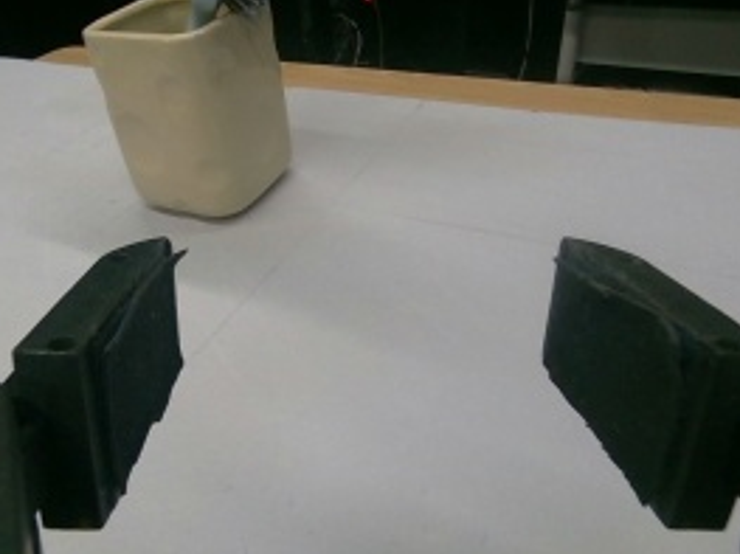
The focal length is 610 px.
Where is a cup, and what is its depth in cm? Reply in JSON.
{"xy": [189, 80], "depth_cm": 29.6}
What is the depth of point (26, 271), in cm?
33.6
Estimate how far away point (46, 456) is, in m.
0.071
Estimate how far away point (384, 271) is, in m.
0.300
